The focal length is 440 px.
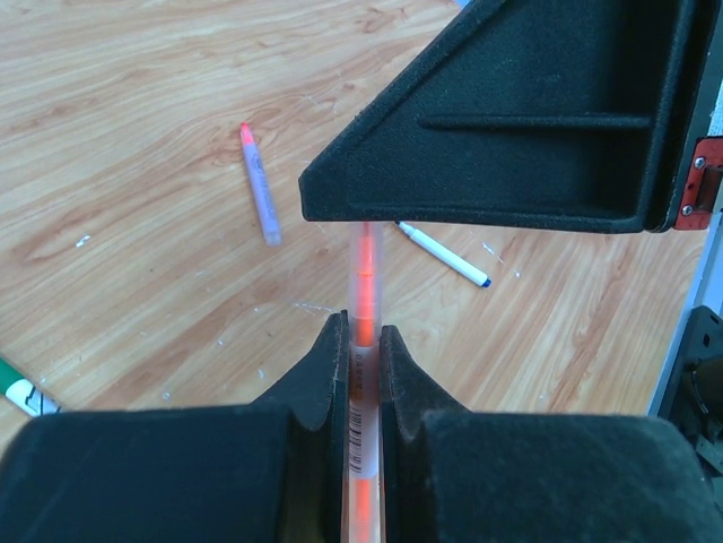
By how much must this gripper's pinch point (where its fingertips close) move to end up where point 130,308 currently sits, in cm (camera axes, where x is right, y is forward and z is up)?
(-13.1, 9.4, 0.0)

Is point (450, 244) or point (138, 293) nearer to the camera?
point (138, 293)

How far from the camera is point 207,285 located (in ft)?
0.87

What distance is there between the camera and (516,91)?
0.333 ft

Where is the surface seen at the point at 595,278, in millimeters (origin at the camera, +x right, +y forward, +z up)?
(207, 399, -3)

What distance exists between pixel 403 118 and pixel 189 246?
0.21 metres

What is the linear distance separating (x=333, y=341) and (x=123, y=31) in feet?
1.14

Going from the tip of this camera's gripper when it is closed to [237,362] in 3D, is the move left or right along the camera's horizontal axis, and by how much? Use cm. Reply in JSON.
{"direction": "left", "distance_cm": 7.3}

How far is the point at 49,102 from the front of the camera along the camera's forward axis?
284mm

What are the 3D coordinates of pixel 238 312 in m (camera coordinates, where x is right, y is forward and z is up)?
(-0.078, 0.264, -0.022)

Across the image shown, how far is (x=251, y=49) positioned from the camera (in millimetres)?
378

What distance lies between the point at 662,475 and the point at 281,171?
32.1 cm

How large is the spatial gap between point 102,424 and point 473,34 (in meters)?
0.10

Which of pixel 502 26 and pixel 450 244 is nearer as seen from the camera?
pixel 502 26

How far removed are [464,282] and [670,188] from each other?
0.810 ft

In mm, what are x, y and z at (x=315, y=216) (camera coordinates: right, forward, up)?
(-13, 112, 15)

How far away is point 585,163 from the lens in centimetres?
10.7

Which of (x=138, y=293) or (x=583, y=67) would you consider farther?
(x=138, y=293)

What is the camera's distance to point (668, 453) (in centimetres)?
3.3

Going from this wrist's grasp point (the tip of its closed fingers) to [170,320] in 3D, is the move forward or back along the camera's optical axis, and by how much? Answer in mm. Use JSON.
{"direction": "forward", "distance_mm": 98}

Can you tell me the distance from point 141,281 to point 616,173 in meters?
0.24

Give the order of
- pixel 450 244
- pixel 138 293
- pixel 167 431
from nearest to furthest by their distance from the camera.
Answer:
pixel 167 431, pixel 138 293, pixel 450 244

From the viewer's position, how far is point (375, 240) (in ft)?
0.40

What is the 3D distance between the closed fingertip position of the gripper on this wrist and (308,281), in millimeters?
148

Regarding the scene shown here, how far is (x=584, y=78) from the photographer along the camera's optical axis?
0.10 meters

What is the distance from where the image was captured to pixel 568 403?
0.32m

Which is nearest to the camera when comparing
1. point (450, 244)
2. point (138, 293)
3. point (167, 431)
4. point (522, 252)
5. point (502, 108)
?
point (167, 431)
